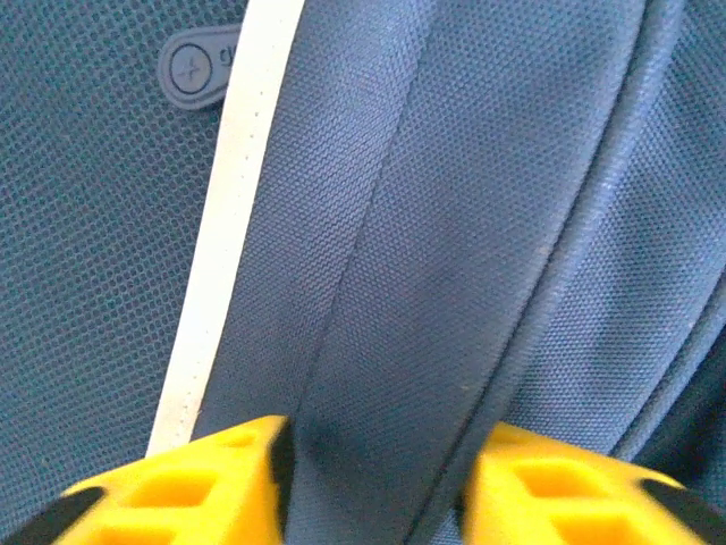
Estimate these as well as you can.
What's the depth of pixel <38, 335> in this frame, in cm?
About 11.8 cm

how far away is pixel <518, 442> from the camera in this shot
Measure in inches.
About 3.0 in

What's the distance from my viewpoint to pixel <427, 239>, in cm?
About 7.9 cm

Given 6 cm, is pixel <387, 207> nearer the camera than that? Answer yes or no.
No

